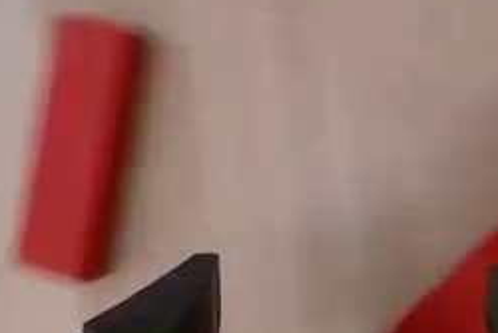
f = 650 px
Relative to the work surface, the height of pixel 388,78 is 0.0 centimeters.
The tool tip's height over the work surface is 6.6 centimeters.
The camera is 17.4 centimeters above the work surface.
